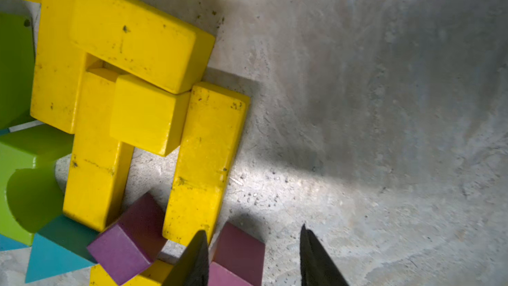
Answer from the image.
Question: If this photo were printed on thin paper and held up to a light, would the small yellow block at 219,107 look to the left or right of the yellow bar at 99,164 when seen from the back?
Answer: Left

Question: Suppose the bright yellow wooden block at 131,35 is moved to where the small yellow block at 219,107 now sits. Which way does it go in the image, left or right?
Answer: Right

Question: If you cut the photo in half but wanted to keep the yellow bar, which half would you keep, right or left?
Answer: Left

